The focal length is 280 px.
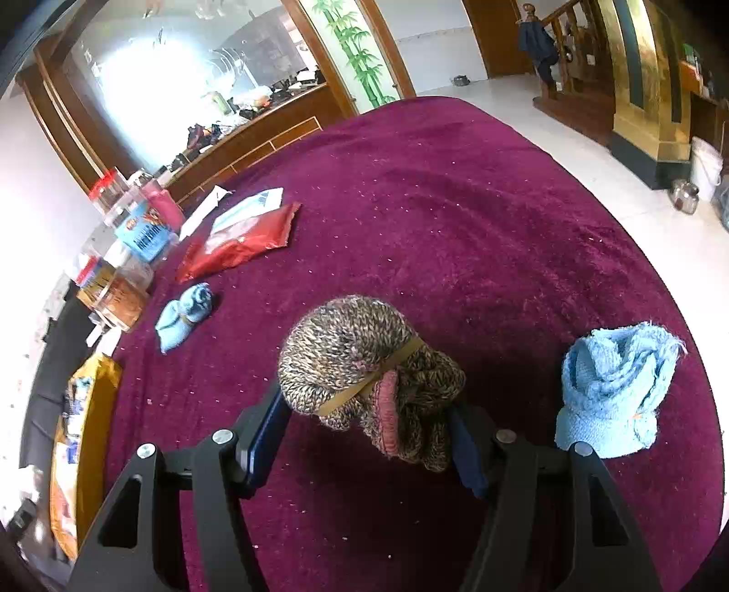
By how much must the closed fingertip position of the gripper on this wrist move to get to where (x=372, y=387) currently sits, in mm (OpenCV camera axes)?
(2, -11, -43)

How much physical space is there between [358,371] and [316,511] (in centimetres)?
9.0

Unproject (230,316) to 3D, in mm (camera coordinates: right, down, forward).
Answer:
(-122, 9, 238)

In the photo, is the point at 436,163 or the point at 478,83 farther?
the point at 478,83

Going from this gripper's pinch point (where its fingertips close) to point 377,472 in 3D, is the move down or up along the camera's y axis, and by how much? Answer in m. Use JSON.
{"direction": "down", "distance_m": 0.042}

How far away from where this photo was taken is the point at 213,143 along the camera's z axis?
3.036 ft

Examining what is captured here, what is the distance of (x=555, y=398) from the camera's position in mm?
101

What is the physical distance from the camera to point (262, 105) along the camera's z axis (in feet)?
2.844

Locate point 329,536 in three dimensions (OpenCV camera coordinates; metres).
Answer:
(-0.017, 0.112, 0.102)

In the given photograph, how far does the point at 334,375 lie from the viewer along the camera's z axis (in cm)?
8.5

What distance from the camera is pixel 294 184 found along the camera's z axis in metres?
0.374

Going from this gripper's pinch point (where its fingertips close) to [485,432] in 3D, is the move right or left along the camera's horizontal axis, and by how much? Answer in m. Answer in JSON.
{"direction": "right", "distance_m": 0.036}

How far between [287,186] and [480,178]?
0.283 meters

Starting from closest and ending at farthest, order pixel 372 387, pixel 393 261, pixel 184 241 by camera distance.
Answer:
pixel 372 387 < pixel 393 261 < pixel 184 241

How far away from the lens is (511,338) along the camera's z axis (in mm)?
129

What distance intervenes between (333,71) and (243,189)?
2.373 ft

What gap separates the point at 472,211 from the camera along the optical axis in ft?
0.632

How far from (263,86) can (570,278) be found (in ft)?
4.220

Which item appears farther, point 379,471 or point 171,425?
point 171,425

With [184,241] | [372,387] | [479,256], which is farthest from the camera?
[184,241]

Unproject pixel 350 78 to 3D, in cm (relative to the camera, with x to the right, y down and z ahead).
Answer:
(-5.4, -94.0, 86.9)

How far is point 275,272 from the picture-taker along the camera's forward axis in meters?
0.249

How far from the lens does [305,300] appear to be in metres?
0.209

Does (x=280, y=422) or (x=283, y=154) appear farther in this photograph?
(x=283, y=154)

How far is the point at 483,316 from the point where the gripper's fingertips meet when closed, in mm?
73

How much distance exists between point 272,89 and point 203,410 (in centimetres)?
123.1

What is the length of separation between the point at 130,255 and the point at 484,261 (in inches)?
22.06
